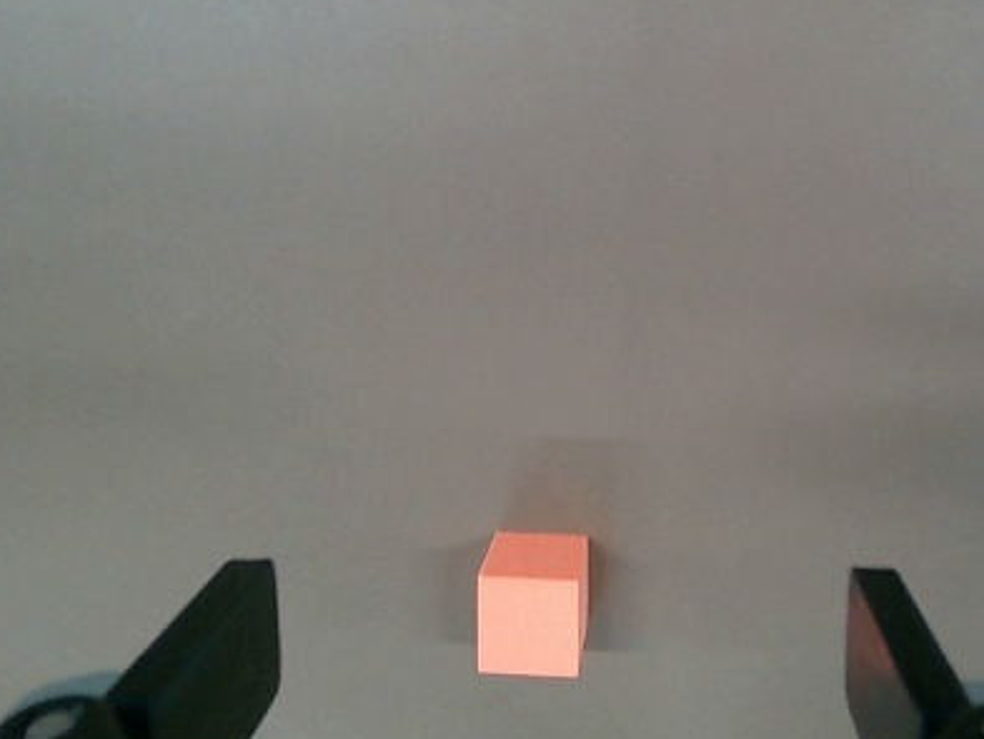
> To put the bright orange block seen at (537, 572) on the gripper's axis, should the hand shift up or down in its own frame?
You'd move down.
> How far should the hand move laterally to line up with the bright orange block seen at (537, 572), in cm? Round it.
4 centimeters left, roughly.
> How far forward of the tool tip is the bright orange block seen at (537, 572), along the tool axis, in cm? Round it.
Estimated 40 centimeters.
